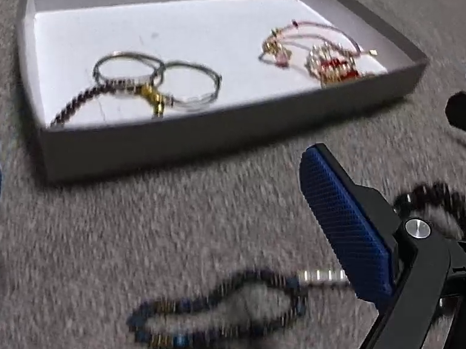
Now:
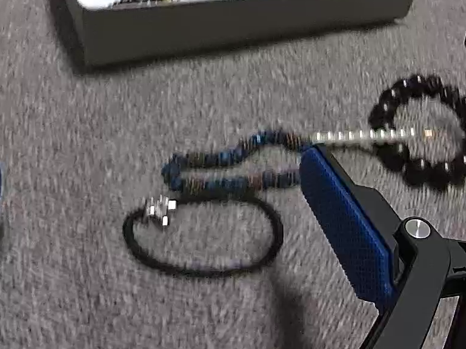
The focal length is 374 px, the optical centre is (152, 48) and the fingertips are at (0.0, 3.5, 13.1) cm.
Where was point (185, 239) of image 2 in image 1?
out of view
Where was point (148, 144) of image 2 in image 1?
[114, 287]
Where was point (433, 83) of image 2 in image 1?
[439, 193]
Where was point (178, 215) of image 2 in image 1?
out of view
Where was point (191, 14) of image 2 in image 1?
[170, 129]
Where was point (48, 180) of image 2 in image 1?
[5, 323]
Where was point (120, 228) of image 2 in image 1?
out of view
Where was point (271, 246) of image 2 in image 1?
out of view
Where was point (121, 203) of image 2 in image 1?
out of view
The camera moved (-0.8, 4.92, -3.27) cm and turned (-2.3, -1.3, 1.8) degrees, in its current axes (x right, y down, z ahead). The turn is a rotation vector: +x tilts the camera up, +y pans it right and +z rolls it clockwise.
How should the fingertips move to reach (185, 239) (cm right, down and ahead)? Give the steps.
Match in image 1: out of view, so can't triangulate
Estimated depth ≈ 12.7 cm
Right of the camera ≈ 1.3 cm
Down from the camera ≈ 7.2 cm
Offset = (right, down, depth) - fingertips = (1.3, 7.2, 12.7) - (0.0, 3.5, 13.1) = (1.3, 3.7, -0.4) cm
Is that point where the fingertips would close? no
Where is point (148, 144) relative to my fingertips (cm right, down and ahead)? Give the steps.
Match in image 1: (114, 287)
Lens distortion: too large to triangulate
Estimated depth ≈ 16.8 cm
Right of the camera = (x - centre x) · depth / focal length = (148 - 152) · 16.8 / 374 = -0.2 cm
Down from the camera = (y - centre y) · depth / focal length = (144 - 48) · 16.8 / 374 = 4.3 cm
Offset = (right, down, depth) - fingertips = (-0.2, 4.3, 16.8) - (0.0, 3.5, 13.1) = (-0.2, 0.8, 3.7) cm
Is that point where the fingertips would close? no
